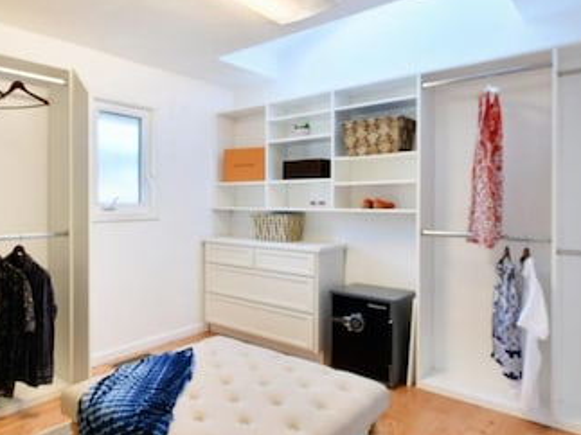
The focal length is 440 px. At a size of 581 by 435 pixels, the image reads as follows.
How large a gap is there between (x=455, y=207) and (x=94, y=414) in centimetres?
261

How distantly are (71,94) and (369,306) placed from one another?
240 centimetres

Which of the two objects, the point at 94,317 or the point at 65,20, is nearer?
the point at 65,20

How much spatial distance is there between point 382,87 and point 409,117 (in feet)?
0.97

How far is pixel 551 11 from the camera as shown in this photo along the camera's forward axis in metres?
2.95

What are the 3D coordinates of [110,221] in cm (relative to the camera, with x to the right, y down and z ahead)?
(-140, 3, 322)

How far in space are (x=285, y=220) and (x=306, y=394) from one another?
6.59ft

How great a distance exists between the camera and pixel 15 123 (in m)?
2.53

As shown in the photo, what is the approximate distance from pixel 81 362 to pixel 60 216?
3.04ft

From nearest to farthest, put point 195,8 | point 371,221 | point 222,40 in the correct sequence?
point 195,8 → point 222,40 → point 371,221

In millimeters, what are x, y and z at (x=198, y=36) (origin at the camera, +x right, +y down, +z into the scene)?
(-653, -1251, 2951)

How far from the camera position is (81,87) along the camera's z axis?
2477 millimetres

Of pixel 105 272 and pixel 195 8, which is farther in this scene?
pixel 105 272

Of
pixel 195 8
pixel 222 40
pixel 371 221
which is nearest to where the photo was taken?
pixel 195 8

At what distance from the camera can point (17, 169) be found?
255 centimetres

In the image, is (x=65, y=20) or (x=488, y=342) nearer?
(x=65, y=20)

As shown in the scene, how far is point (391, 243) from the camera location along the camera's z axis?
3.55 m

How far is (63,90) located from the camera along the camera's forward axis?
8.35ft

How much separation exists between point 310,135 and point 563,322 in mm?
2035

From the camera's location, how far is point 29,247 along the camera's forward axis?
2.66m

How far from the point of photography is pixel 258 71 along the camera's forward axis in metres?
3.89

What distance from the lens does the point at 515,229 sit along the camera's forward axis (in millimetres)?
3105

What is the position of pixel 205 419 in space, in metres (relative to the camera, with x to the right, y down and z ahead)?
(-0.33, 0.75, 1.65)
